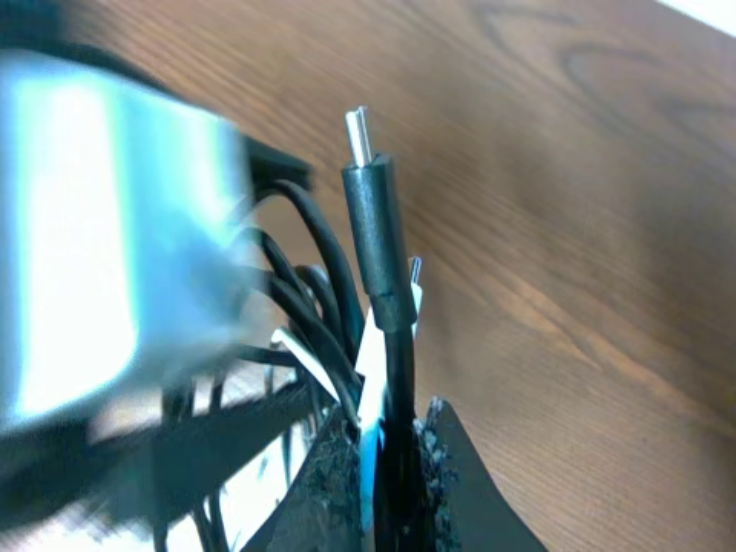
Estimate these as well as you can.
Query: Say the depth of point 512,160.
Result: Approximately 43.5 cm.
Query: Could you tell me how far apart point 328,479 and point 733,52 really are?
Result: approx 56.6 cm
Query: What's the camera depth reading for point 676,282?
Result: Point 676,282 sits about 40.6 cm away.
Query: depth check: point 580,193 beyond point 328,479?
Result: Yep
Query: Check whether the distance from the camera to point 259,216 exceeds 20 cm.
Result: Yep
